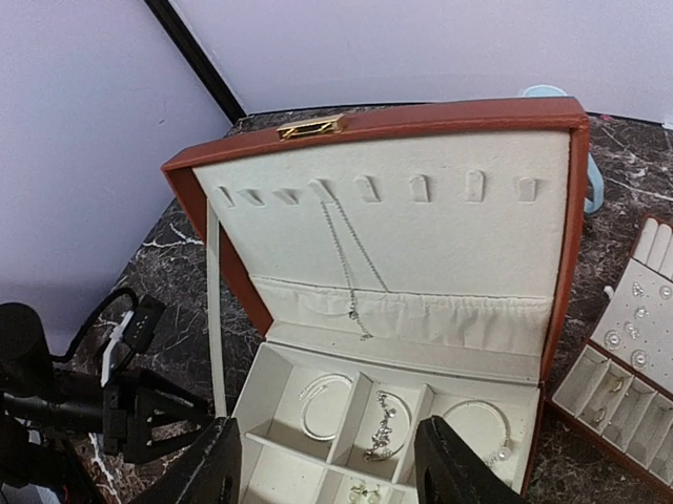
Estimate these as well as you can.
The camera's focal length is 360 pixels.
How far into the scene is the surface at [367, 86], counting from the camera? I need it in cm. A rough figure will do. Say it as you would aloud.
fifty-seven centimetres
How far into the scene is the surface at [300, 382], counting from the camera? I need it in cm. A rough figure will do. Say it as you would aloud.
thirty-three centimetres
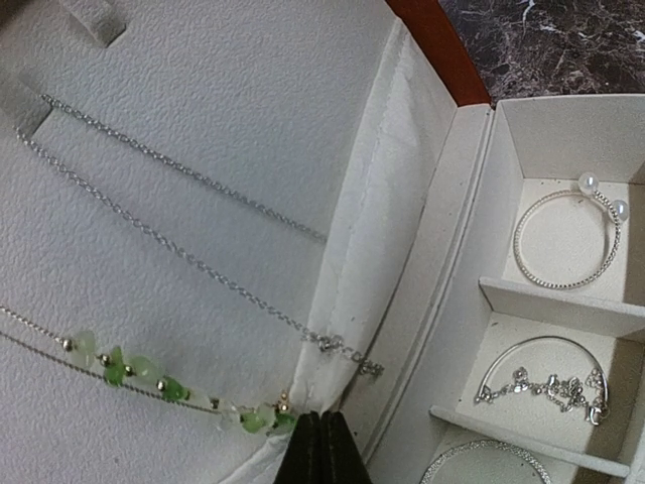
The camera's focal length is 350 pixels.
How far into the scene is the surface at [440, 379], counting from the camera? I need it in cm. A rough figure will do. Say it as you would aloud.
twelve centimetres
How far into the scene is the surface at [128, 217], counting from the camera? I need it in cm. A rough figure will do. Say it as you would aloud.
eight centimetres
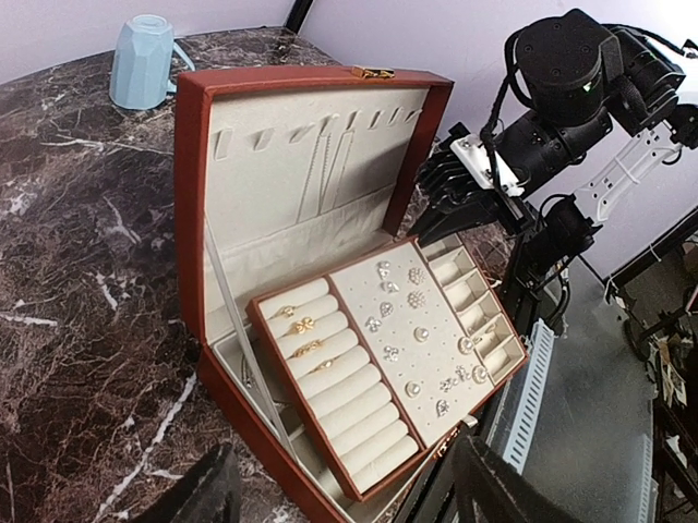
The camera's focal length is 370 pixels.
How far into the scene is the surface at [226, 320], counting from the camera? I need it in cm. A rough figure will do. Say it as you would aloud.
twenty-five centimetres
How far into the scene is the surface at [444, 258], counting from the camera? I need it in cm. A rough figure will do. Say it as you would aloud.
thirty-three centimetres
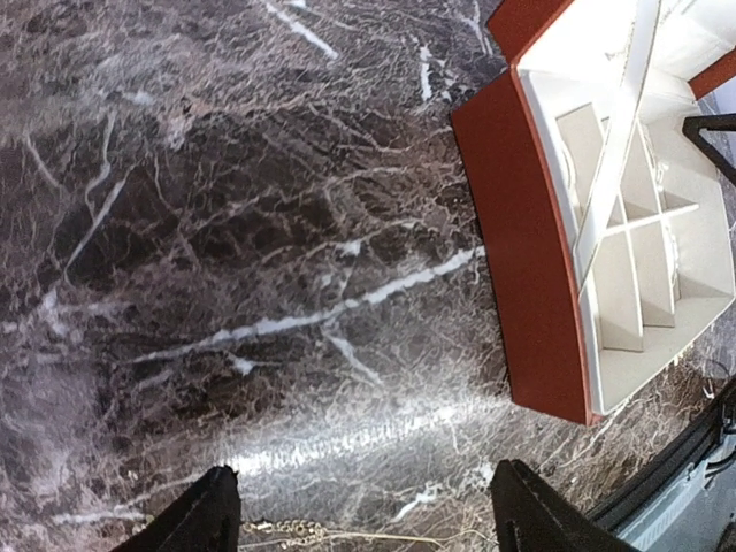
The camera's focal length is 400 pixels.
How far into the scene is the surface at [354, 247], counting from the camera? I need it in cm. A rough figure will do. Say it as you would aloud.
eighteen centimetres
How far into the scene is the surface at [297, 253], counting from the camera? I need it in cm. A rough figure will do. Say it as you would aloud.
seventeen centimetres
